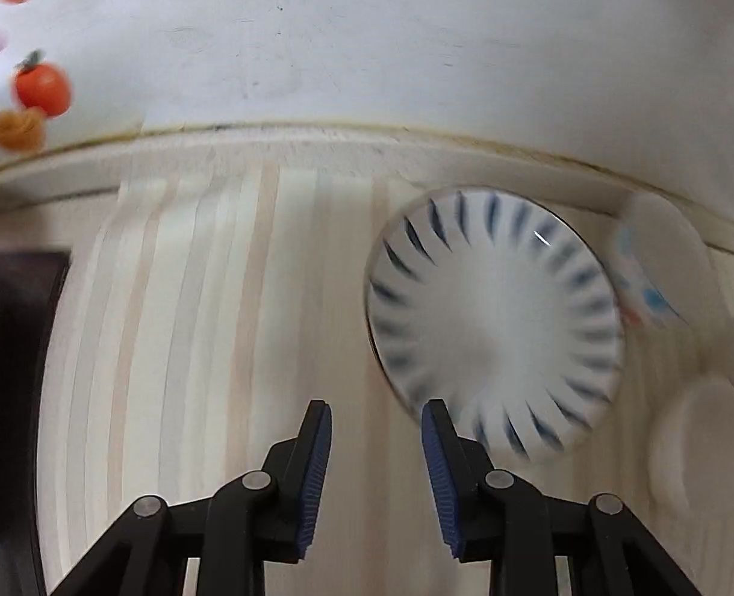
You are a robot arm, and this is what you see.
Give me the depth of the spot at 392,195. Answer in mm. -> 275 mm.
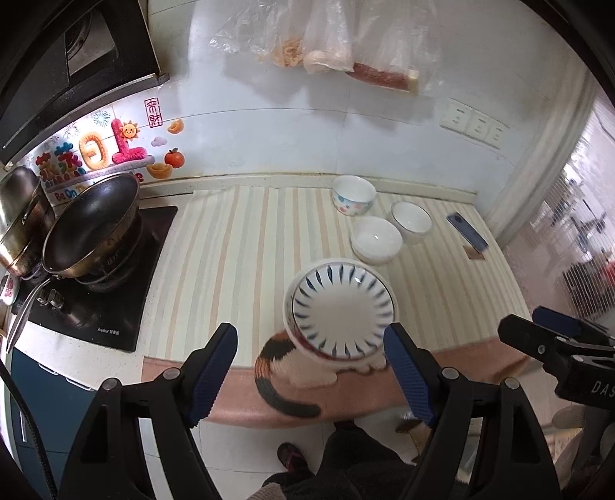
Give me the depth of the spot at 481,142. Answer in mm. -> 516 mm.
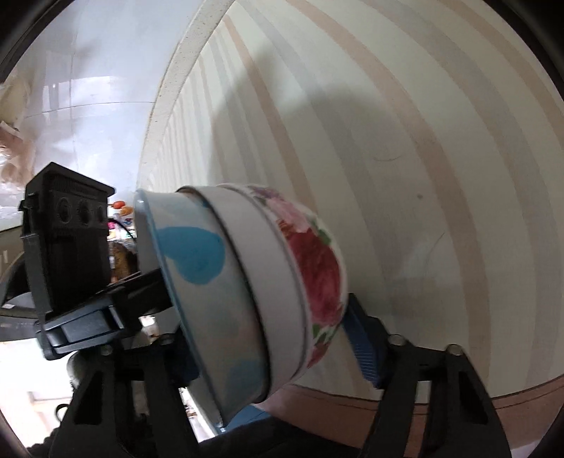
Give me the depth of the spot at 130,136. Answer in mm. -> 362 mm.
